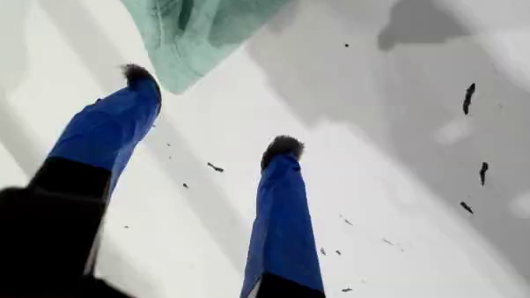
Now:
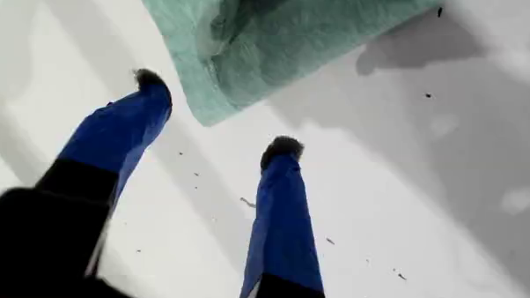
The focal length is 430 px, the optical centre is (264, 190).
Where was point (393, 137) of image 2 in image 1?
[346, 91]
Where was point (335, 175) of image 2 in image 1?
[300, 133]
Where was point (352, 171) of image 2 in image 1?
[314, 128]
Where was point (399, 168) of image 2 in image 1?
[353, 121]
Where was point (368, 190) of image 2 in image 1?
[329, 146]
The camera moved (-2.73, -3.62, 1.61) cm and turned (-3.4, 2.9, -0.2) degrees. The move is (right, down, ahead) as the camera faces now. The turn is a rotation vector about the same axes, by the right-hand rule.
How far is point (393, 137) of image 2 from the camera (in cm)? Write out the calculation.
In image 1: (346, 91)
Lens distortion: small
Without the rotation = (346, 91) rotated by (3.4, -2.9, 0.2) degrees = (325, 65)
Shift in y = 65 - 137 = -72 px
Pixels from centre = 65 - 190 = -125 px
Depth = (focal length * move down - pixels from centre * move ahead) / shift = (430 * (-3.62) - (-125) * 1.61) / (-72) = (-1556.6 - (-201.25)) / (-72) = -1355.35 / (-72) = 18.8 cm
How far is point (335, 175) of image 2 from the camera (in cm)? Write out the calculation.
In image 1: (300, 133)
Lens distortion: small
Without the rotation = (300, 133) rotated by (3.4, -2.9, 0.2) degrees = (279, 107)
Shift in y = 107 - 175 = -68 px
Pixels from centre = 107 - 190 = -83 px
Depth = (focal length * move down - pixels from centre * move ahead) / shift = (430 * (-3.62) - (-83) * 1.61) / (-68) = (-1556.6 - (-133.63)) / (-68) = -1422.97 / (-68) = 20.9 cm
